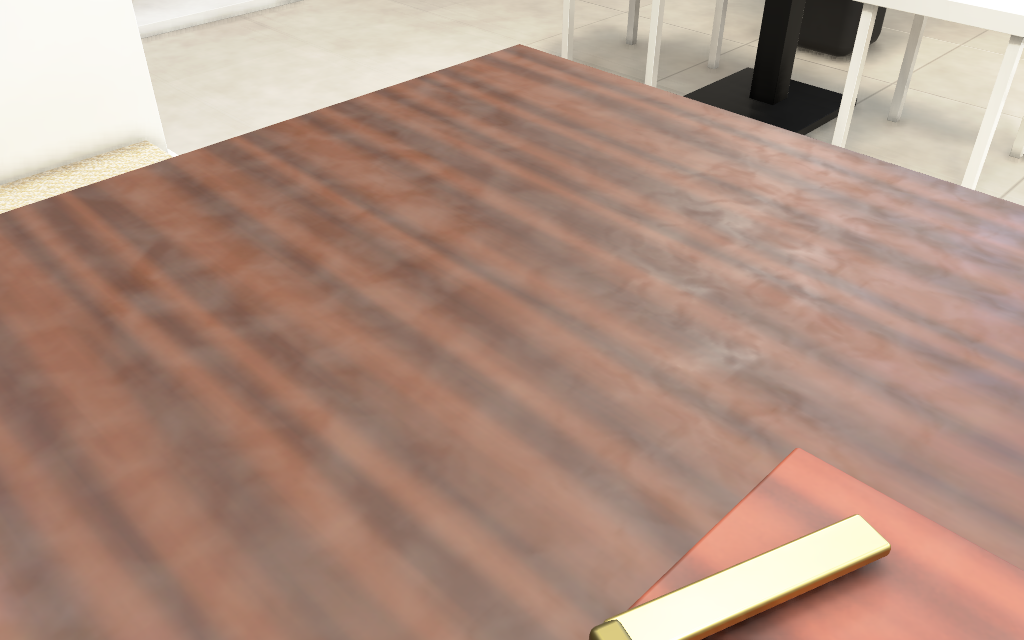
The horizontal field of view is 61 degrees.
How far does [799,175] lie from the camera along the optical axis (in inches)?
31.12

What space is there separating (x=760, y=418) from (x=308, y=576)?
274 mm

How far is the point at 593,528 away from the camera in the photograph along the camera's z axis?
45.5 cm

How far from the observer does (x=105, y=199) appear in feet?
2.455

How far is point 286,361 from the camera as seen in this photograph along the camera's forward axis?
0.568 metres

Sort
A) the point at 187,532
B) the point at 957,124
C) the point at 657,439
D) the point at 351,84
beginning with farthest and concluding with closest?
the point at 351,84, the point at 957,124, the point at 657,439, the point at 187,532

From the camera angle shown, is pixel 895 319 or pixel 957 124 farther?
pixel 957 124

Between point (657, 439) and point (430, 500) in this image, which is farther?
point (657, 439)

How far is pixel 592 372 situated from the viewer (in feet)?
1.836

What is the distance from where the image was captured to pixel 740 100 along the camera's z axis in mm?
2880

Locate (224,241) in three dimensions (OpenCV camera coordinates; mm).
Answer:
(-227, -62, 692)

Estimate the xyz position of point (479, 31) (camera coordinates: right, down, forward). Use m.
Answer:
(-0.132, -1.169, 3.556)

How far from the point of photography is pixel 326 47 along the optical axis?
338.9cm

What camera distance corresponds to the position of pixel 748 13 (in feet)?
12.370

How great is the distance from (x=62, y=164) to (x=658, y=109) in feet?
3.009

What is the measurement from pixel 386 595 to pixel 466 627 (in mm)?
43

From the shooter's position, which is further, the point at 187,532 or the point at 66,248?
the point at 66,248

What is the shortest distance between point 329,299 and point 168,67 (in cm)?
295.3

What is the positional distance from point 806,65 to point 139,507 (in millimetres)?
3231

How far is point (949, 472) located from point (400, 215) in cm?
44.6

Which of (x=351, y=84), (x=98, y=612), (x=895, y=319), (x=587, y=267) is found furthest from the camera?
(x=351, y=84)

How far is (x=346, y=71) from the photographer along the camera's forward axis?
3174 millimetres

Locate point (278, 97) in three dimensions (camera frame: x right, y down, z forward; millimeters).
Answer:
(-789, -752, 2968)
